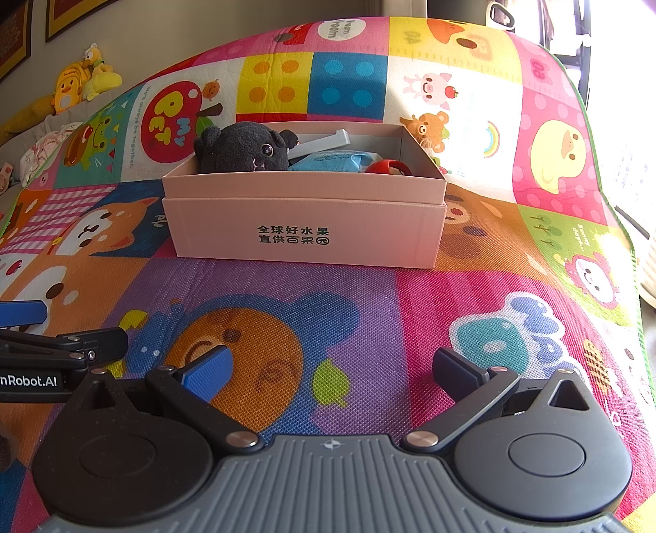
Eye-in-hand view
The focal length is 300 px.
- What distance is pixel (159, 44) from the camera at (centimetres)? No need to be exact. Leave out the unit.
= 88
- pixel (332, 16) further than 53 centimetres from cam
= Yes
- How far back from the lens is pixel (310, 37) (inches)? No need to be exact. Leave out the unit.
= 13
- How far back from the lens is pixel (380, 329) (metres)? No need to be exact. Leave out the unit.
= 0.17
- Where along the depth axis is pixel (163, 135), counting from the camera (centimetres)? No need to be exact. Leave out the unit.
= 38
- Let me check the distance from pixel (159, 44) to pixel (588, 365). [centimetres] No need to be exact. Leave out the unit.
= 160
